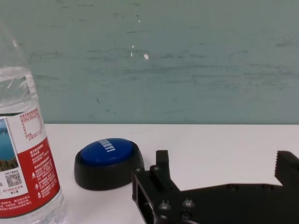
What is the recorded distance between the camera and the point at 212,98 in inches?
18.89

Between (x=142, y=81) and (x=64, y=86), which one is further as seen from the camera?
(x=64, y=86)

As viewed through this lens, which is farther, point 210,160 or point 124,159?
point 210,160

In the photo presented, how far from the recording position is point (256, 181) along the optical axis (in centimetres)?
31.8

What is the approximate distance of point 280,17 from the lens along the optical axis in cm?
41.3

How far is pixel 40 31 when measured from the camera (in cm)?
52.3

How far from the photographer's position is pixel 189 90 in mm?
486

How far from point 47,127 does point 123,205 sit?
13.08 inches

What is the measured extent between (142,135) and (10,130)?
27.4cm

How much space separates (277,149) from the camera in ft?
1.263

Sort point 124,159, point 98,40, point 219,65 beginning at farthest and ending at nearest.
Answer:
point 98,40 > point 219,65 > point 124,159

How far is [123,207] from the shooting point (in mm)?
293

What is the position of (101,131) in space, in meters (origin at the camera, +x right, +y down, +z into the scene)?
(-0.095, 0.029, 0.510)

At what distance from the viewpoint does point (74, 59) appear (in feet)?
1.721

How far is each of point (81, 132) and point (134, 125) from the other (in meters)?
0.097

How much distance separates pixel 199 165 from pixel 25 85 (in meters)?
0.228

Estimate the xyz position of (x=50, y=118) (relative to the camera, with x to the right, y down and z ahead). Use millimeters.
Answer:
(-212, 5, 585)
